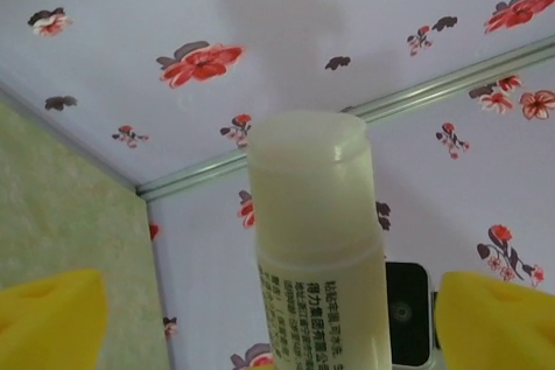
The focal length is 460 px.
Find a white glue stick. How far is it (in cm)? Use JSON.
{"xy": [318, 234], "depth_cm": 8.3}
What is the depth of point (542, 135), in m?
0.791
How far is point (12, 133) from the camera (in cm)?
53.0
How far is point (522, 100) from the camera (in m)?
0.824
